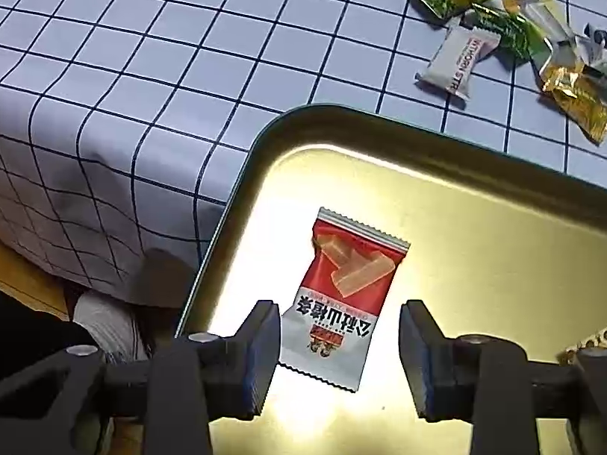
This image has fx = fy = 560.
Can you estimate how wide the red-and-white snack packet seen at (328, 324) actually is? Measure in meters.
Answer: 0.039 meters
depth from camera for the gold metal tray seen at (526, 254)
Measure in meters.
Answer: 0.284 meters
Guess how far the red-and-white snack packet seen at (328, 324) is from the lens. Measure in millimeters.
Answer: 249 millimeters
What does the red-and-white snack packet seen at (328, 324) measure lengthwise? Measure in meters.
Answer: 0.076 meters
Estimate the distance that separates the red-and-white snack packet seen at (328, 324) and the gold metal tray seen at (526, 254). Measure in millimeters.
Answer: 113 millimeters
